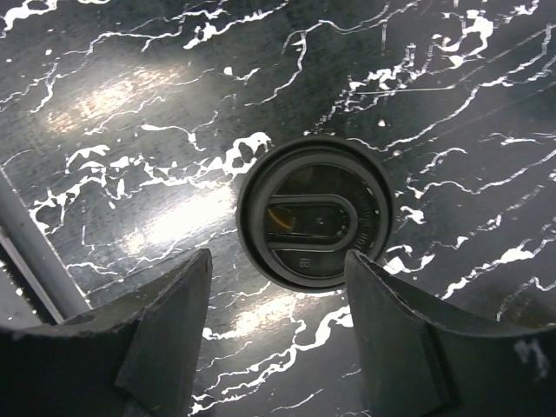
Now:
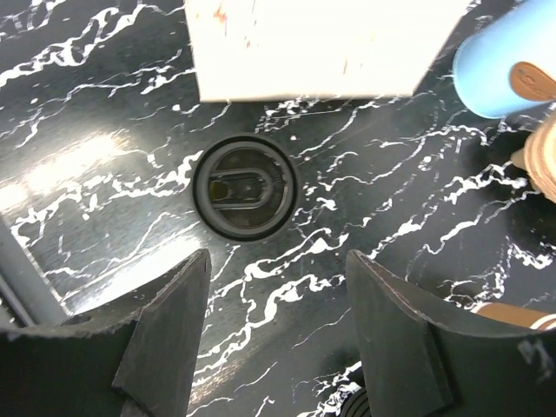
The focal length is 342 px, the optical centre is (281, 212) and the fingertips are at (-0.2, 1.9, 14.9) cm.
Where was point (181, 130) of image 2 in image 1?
[232, 103]
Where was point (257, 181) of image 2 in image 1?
[336, 212]
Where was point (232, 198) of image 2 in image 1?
[295, 234]
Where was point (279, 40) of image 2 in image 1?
out of view
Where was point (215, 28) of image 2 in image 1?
out of view
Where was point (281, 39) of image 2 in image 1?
out of view
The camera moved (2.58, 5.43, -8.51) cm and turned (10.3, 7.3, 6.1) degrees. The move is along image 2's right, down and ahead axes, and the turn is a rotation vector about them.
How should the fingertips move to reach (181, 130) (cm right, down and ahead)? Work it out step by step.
Match in image 1: (232, 103)
Lens distortion: small
Without the rotation = (232, 103) rotated by (-10.3, -7.3, -6.1) degrees = (181, 174)
Parallax in y = 174 - 130 = 44 px
Pixels from centre = 174 - 212 = -38 px
Depth = (focal length · move down - pixels from centre · move ahead) / parallax = (342 · 5.43 - (-38) · (-8.51)) / 44 = (1857.06 - 323.38) / 44 = 1533.68 / 44 = 34.9 cm
Right of the camera = (x - centre x) · depth / focal length = (181 - 281) · 34.9 / 342 = -10.2 cm
Down from the camera = (y - centre y) · depth / focal length = (130 - 212) · 34.9 / 342 = -8.4 cm
From the fingertips = (right, down, depth) - fingertips = (-10.2, -8.4, 34.9) - (-0.2, 1.9, 14.9) = (-10.0, -10.3, 20.0) cm
Between the fingers? no
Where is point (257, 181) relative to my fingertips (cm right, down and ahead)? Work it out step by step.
Match in image 1: (336, 212)
Lens distortion: small
Without the rotation = (336, 212) rotated by (-10.3, -7.3, -6.1) degrees = (295, 270)
Parallax in y = 270 - 181 = 89 px
Pixels from centre = 270 - 212 = 58 px
Depth = (focal length · move down - pixels from centre · move ahead) / parallax = (342 · 5.43 - 58 · (-8.51)) / 89 = (1857.06 - (-493.58)) / 89 = 2350.64 / 89 = 26.4 cm
Right of the camera = (x - centre x) · depth / focal length = (257 - 281) · 26.4 / 342 = -1.9 cm
Down from the camera = (y - centre y) · depth / focal length = (181 - 212) · 26.4 / 342 = -2.4 cm
From the fingertips = (right, down, depth) - fingertips = (-1.9, -2.4, 26.4) - (-0.2, 1.9, 14.9) = (-1.7, -4.3, 11.5) cm
Between the fingers? no
